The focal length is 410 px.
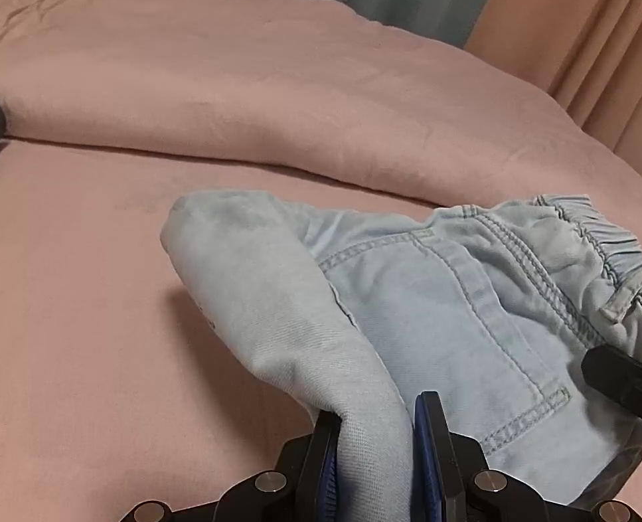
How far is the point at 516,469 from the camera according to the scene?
0.372 ft

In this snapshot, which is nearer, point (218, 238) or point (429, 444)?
point (429, 444)

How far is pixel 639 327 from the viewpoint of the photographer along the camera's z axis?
135mm

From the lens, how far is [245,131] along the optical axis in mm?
370

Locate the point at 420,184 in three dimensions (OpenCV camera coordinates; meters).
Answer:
(0.100, -0.078, 0.406)

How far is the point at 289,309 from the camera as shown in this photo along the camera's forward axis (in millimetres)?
127

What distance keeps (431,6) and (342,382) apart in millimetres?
1173

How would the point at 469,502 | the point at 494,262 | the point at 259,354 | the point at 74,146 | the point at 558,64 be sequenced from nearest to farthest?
the point at 469,502, the point at 259,354, the point at 494,262, the point at 74,146, the point at 558,64

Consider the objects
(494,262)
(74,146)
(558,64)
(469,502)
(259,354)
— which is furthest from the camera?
(558,64)

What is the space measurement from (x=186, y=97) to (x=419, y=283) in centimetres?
31.5

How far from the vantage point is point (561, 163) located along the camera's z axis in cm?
48.6

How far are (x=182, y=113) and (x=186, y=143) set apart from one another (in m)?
0.03

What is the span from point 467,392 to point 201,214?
0.12 meters

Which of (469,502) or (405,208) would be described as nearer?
(469,502)

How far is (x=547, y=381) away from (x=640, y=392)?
40 mm

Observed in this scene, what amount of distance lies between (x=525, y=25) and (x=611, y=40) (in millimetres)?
259

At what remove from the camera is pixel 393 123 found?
410 mm

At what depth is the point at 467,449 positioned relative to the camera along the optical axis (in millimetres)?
85

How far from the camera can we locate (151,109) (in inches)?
13.90

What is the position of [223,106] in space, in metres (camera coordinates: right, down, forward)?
(-0.095, -0.145, 0.364)

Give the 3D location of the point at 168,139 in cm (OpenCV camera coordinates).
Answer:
(-14.4, -11.3, 35.3)

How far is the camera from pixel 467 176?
0.41 metres

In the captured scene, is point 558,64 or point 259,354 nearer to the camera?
point 259,354
